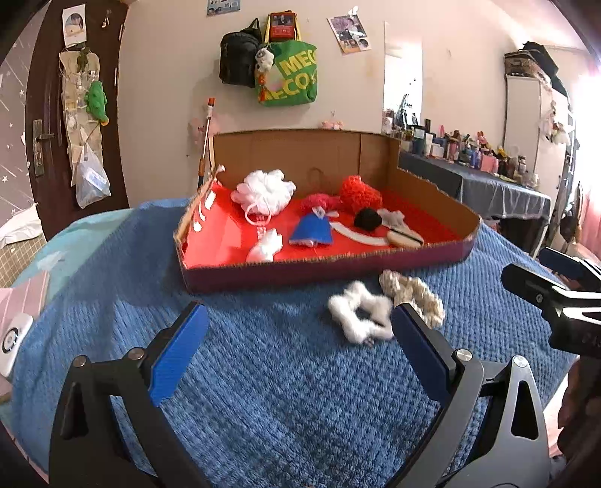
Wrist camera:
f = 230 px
Which one is closer to the lens, the black pompom at pixel (x=368, y=219) or the red pouf at pixel (x=361, y=193), in this image?
A. the black pompom B. the red pouf
A. the black pompom
Please determine whether the white bath pouf at pixel (x=263, y=192) is closer to the camera than the point at (x=177, y=68).
A. Yes B. No
A. Yes
Depth reading at the cream knitted scrunchie at pixel (x=413, y=293)?
A. 0.31m B. 0.20m
B. 0.20m
Need depth of the point at (x=245, y=228) from the camera.
A. 0.34m B. 0.20m
A. 0.34m
Based on this photo, what's the distance between the fluffy white scrunchie at pixel (x=357, y=315) and the red pouf at pixel (x=361, y=193)?
A. 0.43m B. 0.24m
B. 0.24m
Which sits closer to the camera, the blue cloth at pixel (x=312, y=229) or the fluffy white scrunchie at pixel (x=357, y=315), in this frame?
A. the blue cloth B. the fluffy white scrunchie
B. the fluffy white scrunchie
